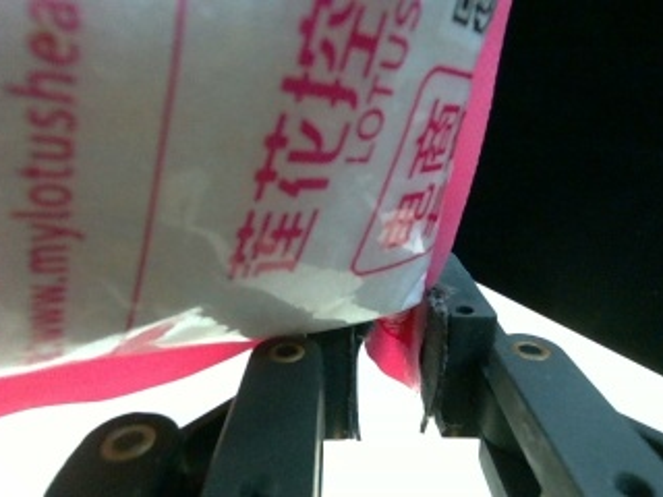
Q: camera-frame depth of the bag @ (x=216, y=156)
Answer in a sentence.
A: It's roughly 4.7 cm from the lens.
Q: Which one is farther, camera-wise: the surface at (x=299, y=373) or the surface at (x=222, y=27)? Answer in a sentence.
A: I'd go with the surface at (x=299, y=373).
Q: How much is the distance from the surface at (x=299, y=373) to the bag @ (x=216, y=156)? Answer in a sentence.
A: I'd say 3.4 cm.
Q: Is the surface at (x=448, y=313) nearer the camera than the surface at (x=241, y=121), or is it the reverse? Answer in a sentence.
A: The surface at (x=241, y=121) is nearer the lens.
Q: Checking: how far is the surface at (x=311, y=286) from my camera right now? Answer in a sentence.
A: The depth is 6.6 cm.
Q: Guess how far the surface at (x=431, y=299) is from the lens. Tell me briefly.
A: About 7.8 cm from the camera.
